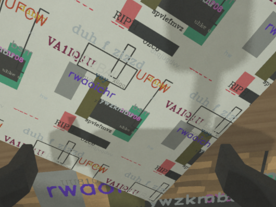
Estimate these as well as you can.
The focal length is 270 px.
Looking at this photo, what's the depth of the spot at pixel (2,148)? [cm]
25.3
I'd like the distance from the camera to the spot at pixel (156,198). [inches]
11.6
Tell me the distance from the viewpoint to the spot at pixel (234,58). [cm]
21.4
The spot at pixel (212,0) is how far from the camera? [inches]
7.5
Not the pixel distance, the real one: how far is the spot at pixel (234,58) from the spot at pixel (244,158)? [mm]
110
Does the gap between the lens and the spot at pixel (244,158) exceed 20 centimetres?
yes
